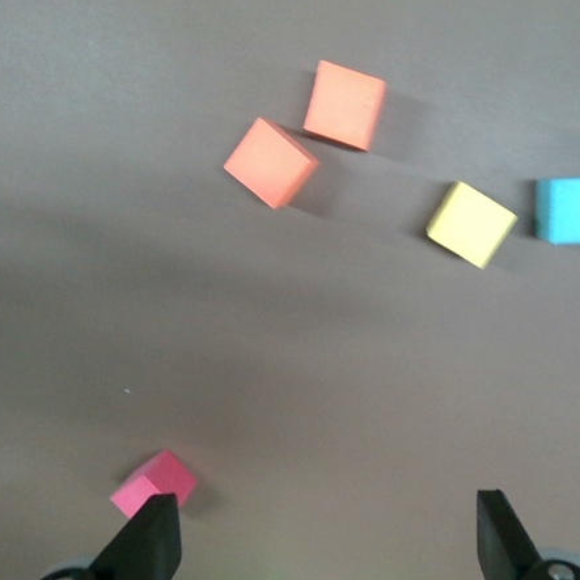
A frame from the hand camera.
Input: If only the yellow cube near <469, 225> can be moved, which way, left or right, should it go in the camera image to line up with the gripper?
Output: left
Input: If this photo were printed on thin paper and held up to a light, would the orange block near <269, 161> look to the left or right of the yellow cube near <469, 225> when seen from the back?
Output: right
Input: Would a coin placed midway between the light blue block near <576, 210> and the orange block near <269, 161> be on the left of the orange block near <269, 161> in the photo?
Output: no
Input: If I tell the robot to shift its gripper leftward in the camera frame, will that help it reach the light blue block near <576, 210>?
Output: no
